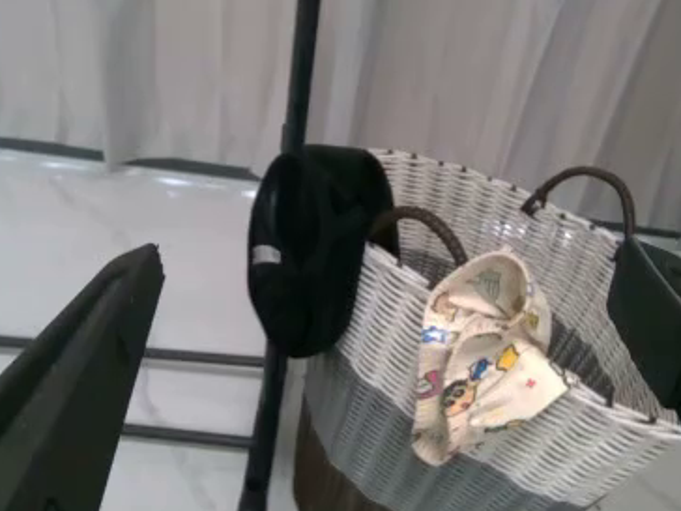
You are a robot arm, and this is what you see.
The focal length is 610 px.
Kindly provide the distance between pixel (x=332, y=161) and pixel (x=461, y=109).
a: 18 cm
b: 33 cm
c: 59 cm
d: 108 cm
d: 108 cm

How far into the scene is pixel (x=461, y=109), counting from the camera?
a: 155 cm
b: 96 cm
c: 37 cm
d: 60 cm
a: 155 cm

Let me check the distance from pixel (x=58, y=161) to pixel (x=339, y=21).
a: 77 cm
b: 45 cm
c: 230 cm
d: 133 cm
a: 77 cm

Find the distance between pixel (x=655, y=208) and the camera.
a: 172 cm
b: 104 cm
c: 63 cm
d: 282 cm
a: 172 cm

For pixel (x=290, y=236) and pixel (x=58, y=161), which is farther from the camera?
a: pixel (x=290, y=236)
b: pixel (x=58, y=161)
b: pixel (x=58, y=161)

